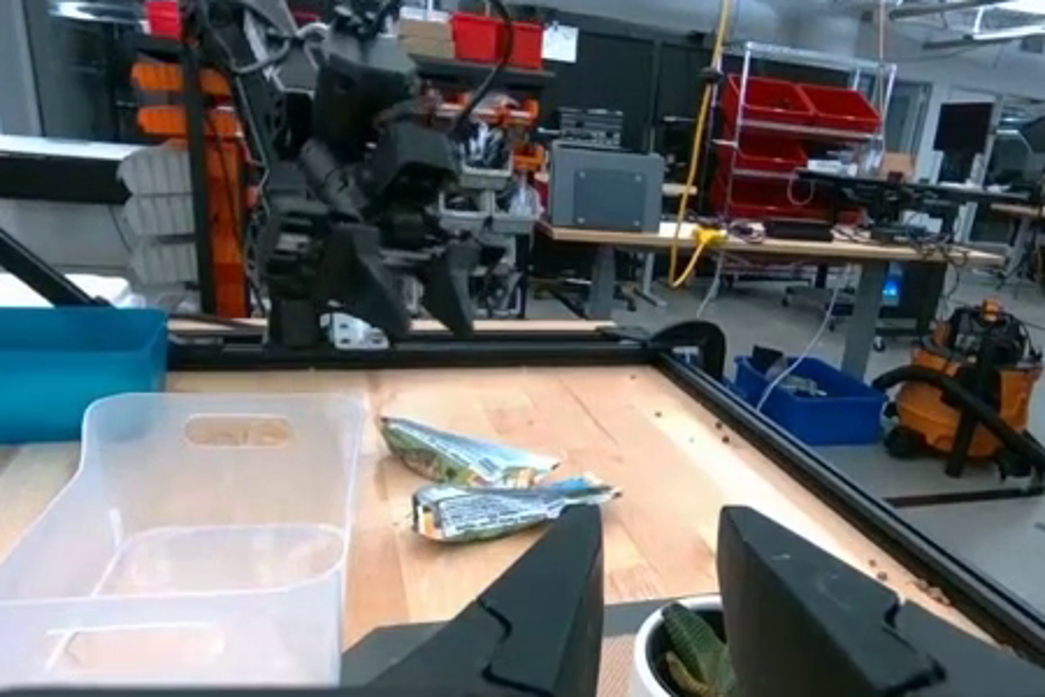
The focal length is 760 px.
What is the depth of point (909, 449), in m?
2.87
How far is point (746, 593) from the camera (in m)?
0.09
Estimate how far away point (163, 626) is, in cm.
25.1
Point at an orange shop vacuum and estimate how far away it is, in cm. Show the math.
Position in the image: (969, 377)
Endpoints: (950, 316), (966, 461)
Span in pixels = √((966 − 950)² + (461 − 316)²) = 146 px
Physical span ≈ 53.1 cm
Depth = focal length × physical span / span in pixels = 760 × 53.1 / 146 = 276.4 cm
